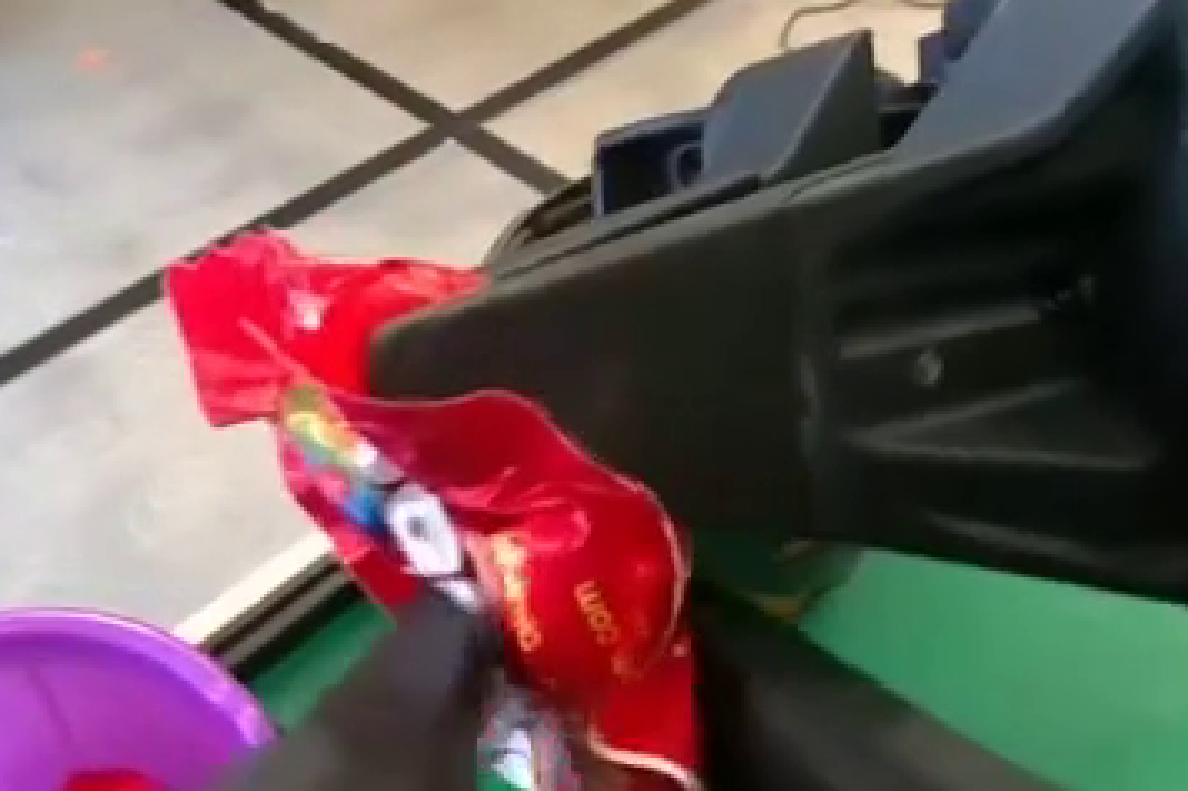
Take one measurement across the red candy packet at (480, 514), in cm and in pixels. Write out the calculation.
Actual size ≈ 6.1 cm
Edge pixels: (254, 237), (699, 783)
Apparent size = √((699 - 254)² + (783 - 237)²) = 704 px
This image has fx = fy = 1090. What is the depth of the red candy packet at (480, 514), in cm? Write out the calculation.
Depth = focal length × actual size / apparent size = 1090 × 6.1 / 704 = 9.4 cm
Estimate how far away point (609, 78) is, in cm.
242.2
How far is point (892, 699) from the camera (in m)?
0.077
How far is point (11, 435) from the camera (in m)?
1.739
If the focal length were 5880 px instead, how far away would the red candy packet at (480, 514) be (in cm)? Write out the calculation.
Depth = focal length × actual size / apparent size = 5880 × 6.1 / 704 = 50.9 cm
